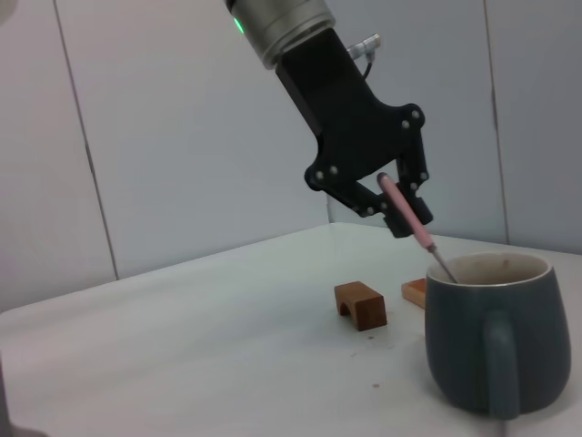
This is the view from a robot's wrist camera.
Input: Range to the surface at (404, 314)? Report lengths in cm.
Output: 54.4 cm.
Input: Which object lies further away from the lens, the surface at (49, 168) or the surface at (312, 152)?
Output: The surface at (312, 152).
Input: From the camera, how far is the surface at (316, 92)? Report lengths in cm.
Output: 37.7 cm.
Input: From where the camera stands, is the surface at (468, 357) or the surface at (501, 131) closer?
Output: The surface at (468, 357).
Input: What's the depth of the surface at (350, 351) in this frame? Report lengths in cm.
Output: 48.0 cm.
